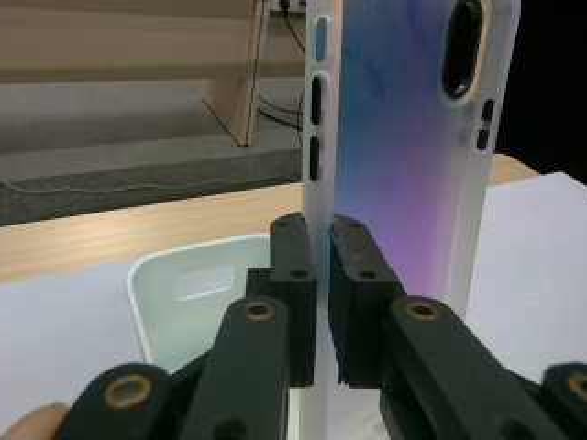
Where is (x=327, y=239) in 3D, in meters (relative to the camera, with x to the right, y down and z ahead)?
(0.010, 0.006, 0.117)

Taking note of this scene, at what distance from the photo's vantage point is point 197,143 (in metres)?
1.83

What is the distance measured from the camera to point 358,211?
162 mm

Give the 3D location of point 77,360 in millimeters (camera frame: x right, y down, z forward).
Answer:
(-147, 96, 265)

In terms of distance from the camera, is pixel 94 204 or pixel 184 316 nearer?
pixel 184 316

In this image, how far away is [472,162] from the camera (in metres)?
0.17

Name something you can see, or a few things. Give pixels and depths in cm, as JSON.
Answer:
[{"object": "bin", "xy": [143, 275], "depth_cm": 21.9}, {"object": "case", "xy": [406, 138], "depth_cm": 16.1}]

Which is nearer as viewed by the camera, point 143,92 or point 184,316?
point 184,316

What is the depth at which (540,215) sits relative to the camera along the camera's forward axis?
525 millimetres

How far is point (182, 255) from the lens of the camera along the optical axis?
231mm

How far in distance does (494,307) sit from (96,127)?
1861 mm

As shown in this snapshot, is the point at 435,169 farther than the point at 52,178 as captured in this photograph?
No

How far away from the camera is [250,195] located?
0.48 m

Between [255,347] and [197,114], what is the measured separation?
214.3 cm

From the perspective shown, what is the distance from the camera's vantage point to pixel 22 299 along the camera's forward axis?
29.3 centimetres

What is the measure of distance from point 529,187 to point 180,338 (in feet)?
1.76

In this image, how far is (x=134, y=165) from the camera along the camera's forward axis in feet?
5.30

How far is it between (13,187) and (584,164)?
70.12 inches
